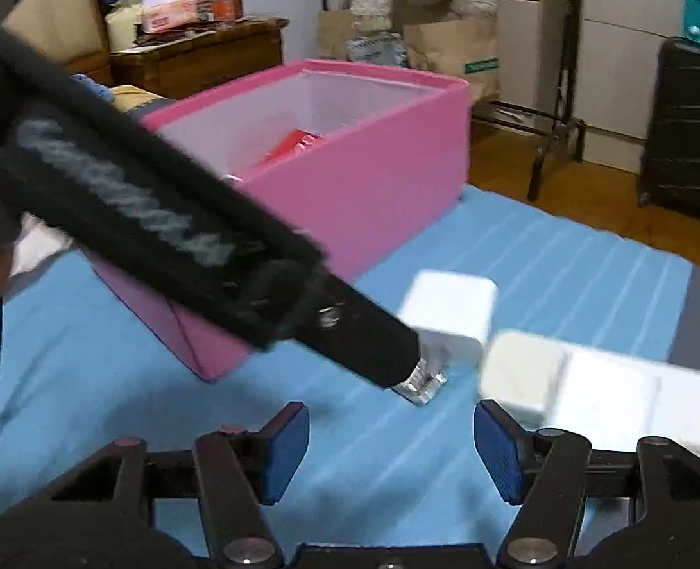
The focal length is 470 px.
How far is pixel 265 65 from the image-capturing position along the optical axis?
121.7cm

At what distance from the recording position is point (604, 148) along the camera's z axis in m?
1.422

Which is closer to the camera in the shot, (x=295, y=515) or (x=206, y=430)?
(x=295, y=515)

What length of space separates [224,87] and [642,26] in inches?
53.20

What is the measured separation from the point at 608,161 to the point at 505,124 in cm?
39.4

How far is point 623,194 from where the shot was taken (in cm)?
129.8

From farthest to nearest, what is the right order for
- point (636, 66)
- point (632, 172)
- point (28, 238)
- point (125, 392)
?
point (632, 172)
point (636, 66)
point (28, 238)
point (125, 392)

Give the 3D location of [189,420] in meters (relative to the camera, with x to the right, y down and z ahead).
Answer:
(-0.091, 0.075, 0.252)

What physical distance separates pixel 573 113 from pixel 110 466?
1.672 metres

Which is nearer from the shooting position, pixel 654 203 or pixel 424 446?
pixel 424 446

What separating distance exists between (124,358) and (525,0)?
5.474 feet

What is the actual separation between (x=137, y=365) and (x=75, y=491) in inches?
9.48

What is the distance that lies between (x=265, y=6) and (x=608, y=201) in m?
1.342

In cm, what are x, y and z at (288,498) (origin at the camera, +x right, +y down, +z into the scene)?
(-3.0, 10.0, 20.8)

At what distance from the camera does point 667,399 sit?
0.203 meters

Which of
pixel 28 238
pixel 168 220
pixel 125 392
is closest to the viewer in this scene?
pixel 168 220

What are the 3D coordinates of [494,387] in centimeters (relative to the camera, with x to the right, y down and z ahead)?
(7.3, 5.2, 23.2)

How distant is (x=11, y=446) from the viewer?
23.6cm

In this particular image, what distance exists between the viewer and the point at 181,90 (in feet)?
3.508

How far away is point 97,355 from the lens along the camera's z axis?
30.1 centimetres

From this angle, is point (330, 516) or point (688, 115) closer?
point (330, 516)

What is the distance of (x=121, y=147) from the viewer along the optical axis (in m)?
0.064

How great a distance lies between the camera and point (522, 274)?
33.0 centimetres
